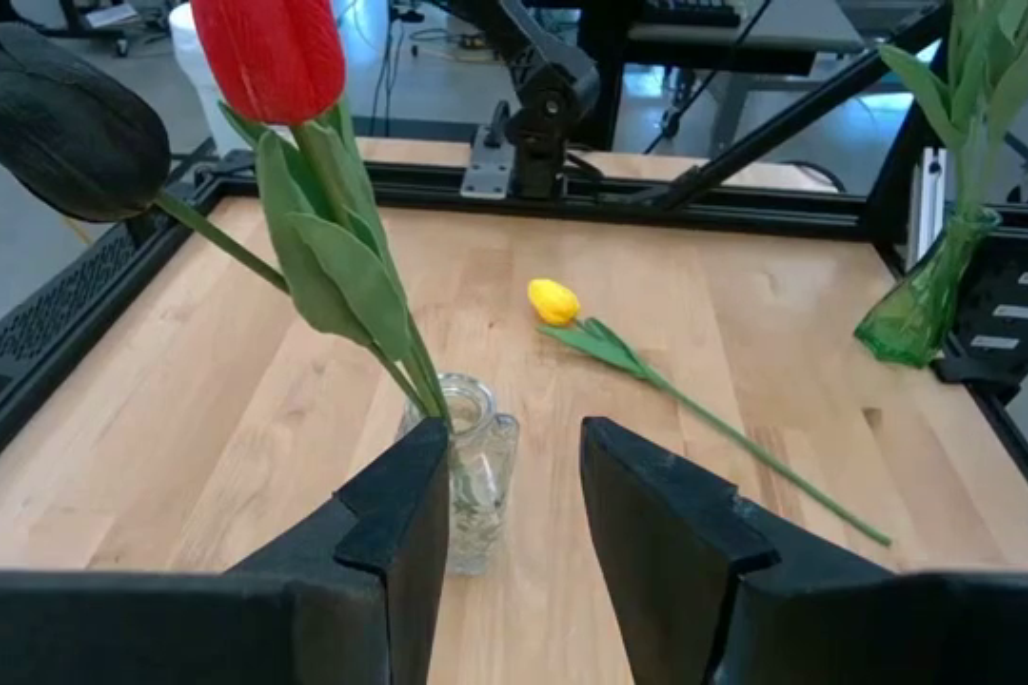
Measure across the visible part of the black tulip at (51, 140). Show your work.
Physical size: about 3.2 cm
Opposite edges: (23, 181), (100, 71)
Apparent size = sqrt((100 - 23)^2 + (181 - 71)^2) = 134 px
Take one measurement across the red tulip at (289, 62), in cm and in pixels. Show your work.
Physical size: about 3.2 cm
Opposite edges: (210, 62), (343, 62)
Apparent size = 343 - 210 = 133 px
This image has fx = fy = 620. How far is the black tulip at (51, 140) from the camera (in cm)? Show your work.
Depth = focal length * physical size / apparent size = 620 * 3.2 / 134 = 14.8 cm
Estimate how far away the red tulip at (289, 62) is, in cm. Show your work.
Depth = focal length * physical size / apparent size = 620 * 3.2 / 133 = 14.9 cm
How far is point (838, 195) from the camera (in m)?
0.684
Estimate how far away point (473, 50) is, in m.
3.667
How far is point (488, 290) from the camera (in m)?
0.598
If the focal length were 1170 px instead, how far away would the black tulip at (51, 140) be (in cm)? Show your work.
Depth = focal length * physical size / apparent size = 1170 * 3.2 / 134 = 27.9 cm
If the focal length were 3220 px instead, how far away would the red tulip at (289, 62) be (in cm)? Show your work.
Depth = focal length * physical size / apparent size = 3220 * 3.2 / 133 = 77.5 cm
